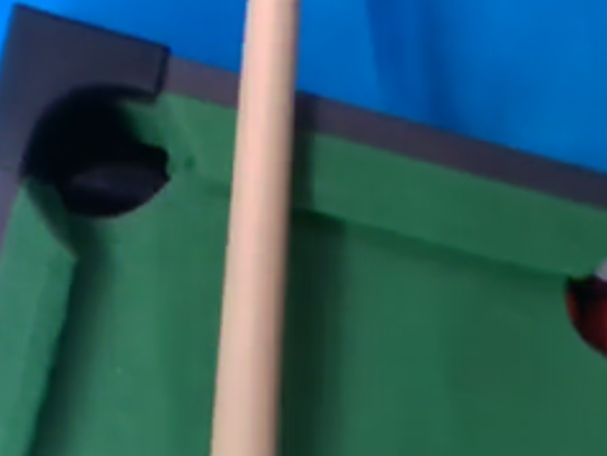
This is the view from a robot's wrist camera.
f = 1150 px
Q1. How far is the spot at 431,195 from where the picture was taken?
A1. It's roughly 11.5 inches from the lens.

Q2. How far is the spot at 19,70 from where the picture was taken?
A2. It's roughly 10.8 inches from the lens.

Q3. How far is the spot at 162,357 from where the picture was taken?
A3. It's roughly 11.8 inches from the lens.

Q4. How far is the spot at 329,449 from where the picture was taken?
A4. It's roughly 12.1 inches from the lens.

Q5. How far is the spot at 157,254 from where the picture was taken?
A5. It's roughly 11.7 inches from the lens.

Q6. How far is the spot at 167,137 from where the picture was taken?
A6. It's roughly 11.6 inches from the lens.

